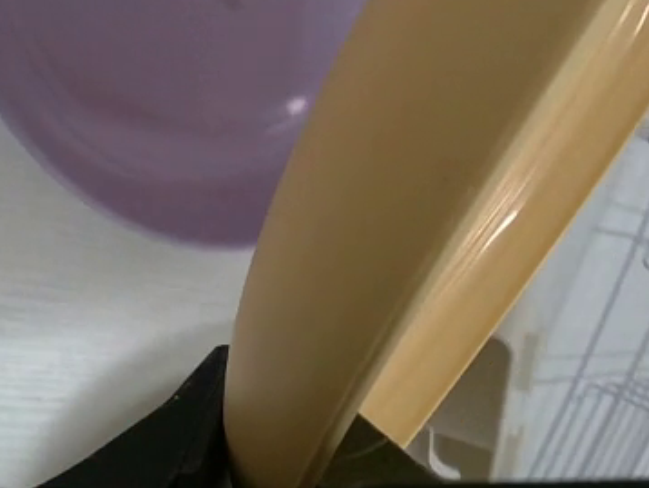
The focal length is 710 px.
Q: Estimate the camera's range to the point at (x=283, y=347). In cm, please. Number only.
A: 8.4
Q: Estimate the camera's range to the point at (x=586, y=323). In cm, please. Number only.
A: 50.0
Q: Estimate the camera's range to the point at (x=434, y=24). In cm, please. Number only.
A: 6.9
Q: Estimate the camera's range to the point at (x=539, y=381). In cm, please. Number only.
A: 48.4
